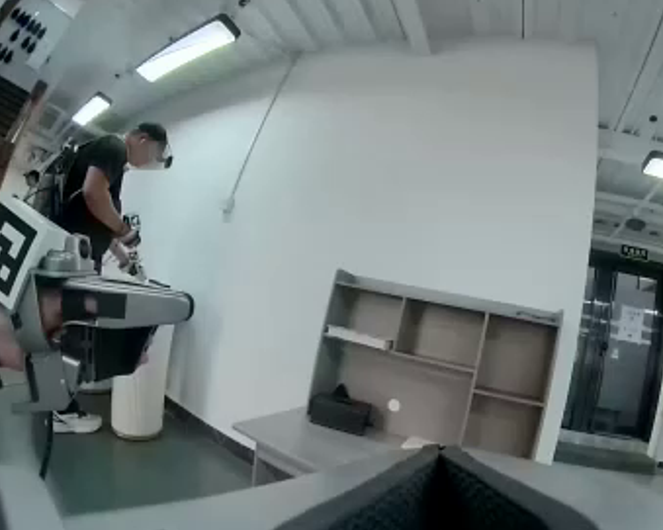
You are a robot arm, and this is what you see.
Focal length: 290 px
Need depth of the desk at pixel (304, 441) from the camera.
88.8 centimeters
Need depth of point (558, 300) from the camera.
85.9 centimeters
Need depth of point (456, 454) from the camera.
8.4 centimeters
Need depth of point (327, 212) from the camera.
152.3 centimeters
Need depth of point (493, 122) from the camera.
120.0 centimeters
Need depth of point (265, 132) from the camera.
200.9 centimeters
